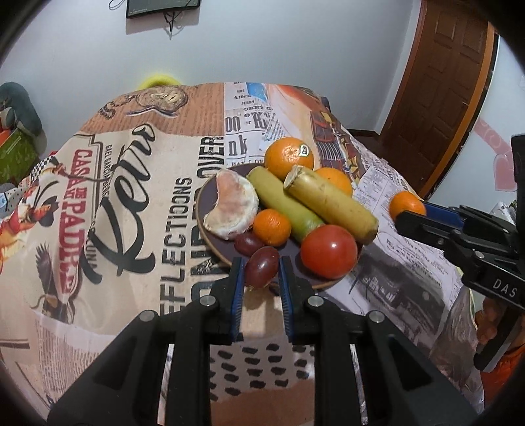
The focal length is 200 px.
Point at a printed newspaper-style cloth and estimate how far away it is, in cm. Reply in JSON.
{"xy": [101, 242], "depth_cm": 16.4}
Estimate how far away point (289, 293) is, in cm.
8.5
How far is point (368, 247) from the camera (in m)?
0.23
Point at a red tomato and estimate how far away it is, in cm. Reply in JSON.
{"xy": [328, 250], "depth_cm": 15.4}
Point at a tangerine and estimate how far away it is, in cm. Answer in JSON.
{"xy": [272, 226], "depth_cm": 18.4}
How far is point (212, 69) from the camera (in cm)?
96.9
